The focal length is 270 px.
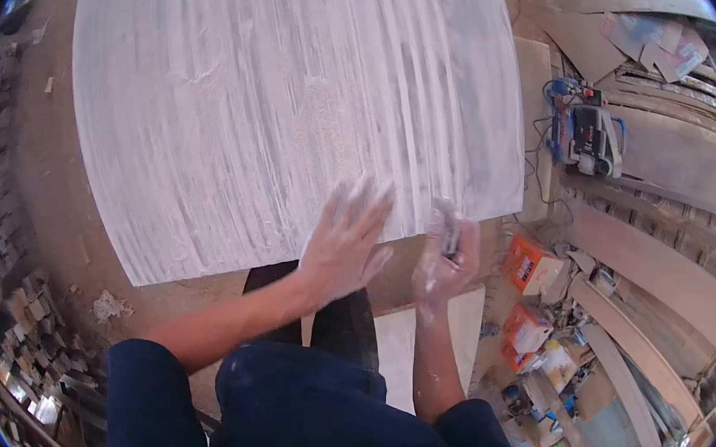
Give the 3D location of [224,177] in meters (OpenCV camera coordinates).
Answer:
(-0.179, -0.061, 0.326)

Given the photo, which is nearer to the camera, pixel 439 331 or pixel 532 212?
pixel 439 331

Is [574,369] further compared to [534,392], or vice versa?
[534,392]

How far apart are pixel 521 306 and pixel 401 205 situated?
1577 millimetres

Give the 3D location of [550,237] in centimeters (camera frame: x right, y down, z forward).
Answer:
(116.0, 8.2, 132.3)

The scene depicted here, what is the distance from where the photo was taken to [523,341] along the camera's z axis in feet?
4.51

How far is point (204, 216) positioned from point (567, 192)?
168.0 cm

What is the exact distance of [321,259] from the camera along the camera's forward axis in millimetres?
328

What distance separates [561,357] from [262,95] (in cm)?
224.8

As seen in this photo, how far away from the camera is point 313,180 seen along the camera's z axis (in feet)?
1.13

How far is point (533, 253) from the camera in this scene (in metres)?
1.18

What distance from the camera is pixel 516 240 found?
4.294 feet

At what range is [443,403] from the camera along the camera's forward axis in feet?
1.04

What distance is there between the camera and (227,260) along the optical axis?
14.74 inches

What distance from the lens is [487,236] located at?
1.28m

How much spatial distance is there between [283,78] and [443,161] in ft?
0.78

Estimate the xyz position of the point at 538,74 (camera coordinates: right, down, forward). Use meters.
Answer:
(0.877, -0.729, 0.947)

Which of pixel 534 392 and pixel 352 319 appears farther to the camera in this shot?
pixel 534 392

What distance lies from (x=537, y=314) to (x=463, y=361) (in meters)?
0.78

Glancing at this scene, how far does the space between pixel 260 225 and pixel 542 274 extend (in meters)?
1.39

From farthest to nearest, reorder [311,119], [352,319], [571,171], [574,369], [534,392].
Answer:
1. [534,392]
2. [574,369]
3. [571,171]
4. [352,319]
5. [311,119]

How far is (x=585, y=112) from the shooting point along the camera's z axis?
804 mm

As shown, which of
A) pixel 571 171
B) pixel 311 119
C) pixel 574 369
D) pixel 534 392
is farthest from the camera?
pixel 534 392
